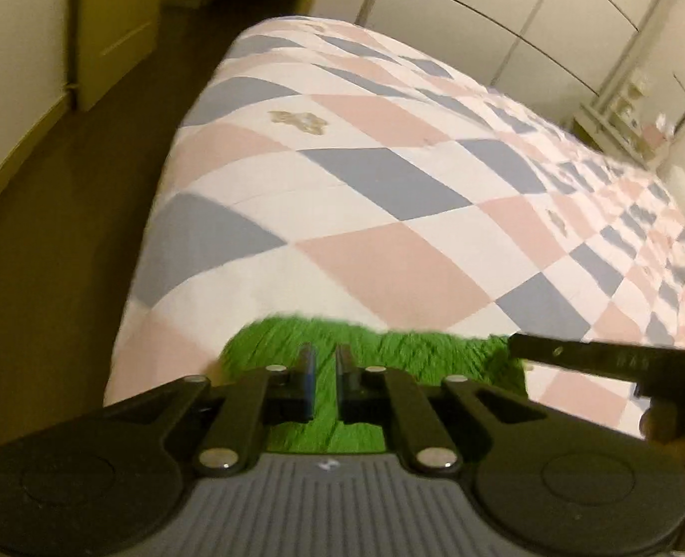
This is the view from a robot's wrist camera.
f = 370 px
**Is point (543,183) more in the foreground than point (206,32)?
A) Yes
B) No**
A) Yes

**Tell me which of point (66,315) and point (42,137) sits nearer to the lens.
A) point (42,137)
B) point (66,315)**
B) point (66,315)

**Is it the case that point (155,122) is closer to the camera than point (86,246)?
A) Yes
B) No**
B) No

